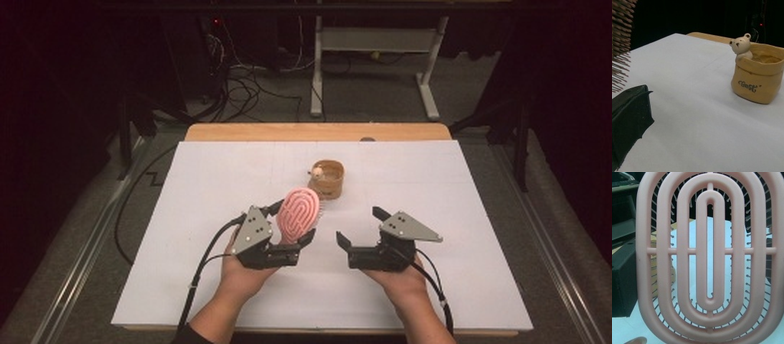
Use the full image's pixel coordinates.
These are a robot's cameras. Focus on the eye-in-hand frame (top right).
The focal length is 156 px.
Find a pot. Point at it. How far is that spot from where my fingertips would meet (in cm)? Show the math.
Where the fingertips would meet: pixel (725, 95), depth ~ 11.2 cm
Pot: pixel (759, 73), depth ~ 22.5 cm
Forward = object depth - fingertip depth = 22.5 - 11.2 = 11.3 cm
Right of the fingertips ~ 5.7 cm
Down from the fingertips ~ -2.5 cm
Straight-line distance = sqrt(forward**2 + right**2 + down**2) = sqrt(11.3**2 + 5.7**2 + (-2.5)**2) = 12.9 cm
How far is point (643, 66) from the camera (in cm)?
39.5
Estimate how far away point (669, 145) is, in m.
0.206
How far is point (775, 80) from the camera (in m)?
0.232
